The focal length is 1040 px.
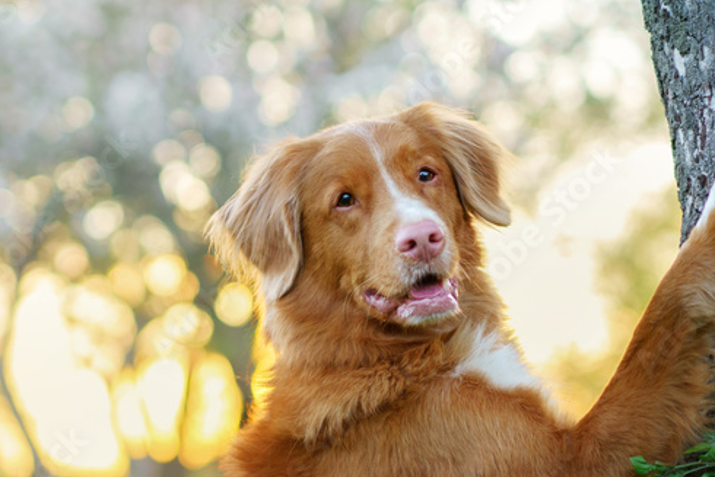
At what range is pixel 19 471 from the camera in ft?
54.6

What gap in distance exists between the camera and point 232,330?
15.1 metres

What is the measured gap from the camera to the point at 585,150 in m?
14.5

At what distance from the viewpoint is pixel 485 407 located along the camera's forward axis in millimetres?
2910

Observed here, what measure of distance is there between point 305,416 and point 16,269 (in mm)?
12246

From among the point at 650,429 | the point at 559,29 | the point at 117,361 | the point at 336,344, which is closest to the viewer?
the point at 650,429

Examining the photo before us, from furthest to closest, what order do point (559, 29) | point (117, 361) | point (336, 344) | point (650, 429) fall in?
point (117, 361) → point (559, 29) → point (336, 344) → point (650, 429)

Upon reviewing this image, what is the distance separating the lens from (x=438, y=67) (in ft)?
42.2

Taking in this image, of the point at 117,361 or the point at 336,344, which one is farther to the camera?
the point at 117,361

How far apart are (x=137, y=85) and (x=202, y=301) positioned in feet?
11.4

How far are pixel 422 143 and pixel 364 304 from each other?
2.17 ft

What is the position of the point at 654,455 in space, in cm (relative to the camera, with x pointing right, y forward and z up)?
(75, 260, -55)

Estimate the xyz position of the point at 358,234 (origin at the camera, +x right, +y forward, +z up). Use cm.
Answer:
(0, 336, 1)

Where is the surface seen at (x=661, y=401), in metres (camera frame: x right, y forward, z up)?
(0.78, 2.63, -0.42)

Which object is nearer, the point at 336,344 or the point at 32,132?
the point at 336,344

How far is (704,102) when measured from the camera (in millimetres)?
2736

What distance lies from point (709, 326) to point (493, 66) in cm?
1109

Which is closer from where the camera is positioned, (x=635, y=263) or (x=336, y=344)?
(x=336, y=344)

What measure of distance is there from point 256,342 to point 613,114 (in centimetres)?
1136

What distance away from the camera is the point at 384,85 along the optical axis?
1262cm

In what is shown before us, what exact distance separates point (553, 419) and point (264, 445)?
0.86 metres

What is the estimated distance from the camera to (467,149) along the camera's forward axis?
3729 millimetres

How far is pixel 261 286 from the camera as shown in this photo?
11.8ft
